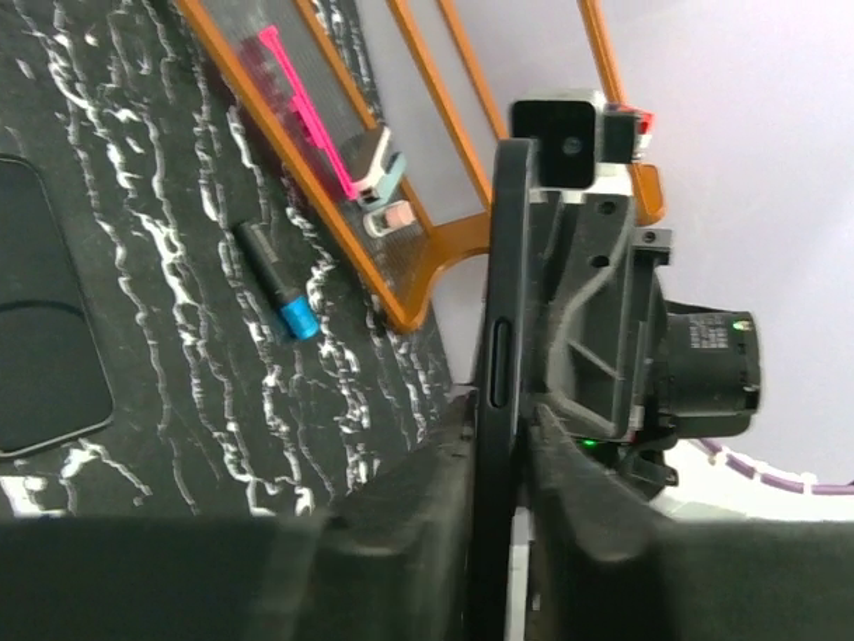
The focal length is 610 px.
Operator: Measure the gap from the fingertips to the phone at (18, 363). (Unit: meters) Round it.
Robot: about 0.28 m
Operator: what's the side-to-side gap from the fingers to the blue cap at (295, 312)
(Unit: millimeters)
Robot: left: 175 mm
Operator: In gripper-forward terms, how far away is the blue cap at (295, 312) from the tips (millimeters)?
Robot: about 258 mm
